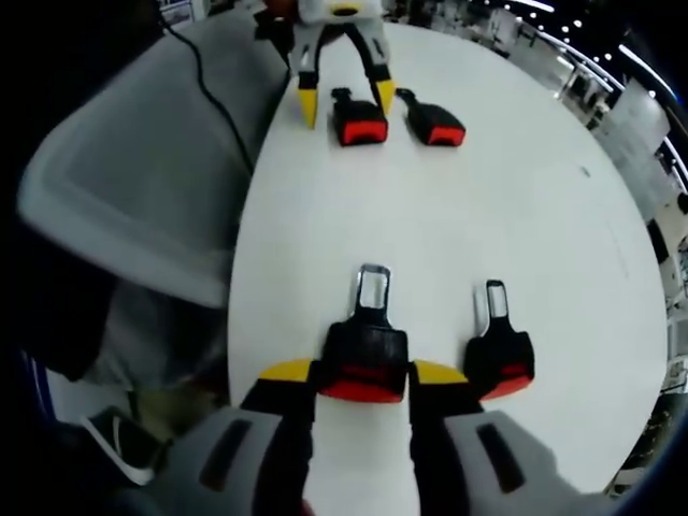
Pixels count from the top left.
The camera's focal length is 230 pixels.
In the actual world, the spot at pixel (247,386) is how far from the spot at pixel (189,209)? A rough figure will do.

Roughly 6 inches.

Estimate depth: the spot at pixel (383,146). A rough figure will do.

Roughly 9 inches.

Quick one: the spot at pixel (306,89) nearer the lens than the spot at pixel (165,191)? Yes or no?

No.

closer one? the spot at pixel (367,432) / the spot at pixel (189,209)

The spot at pixel (367,432).

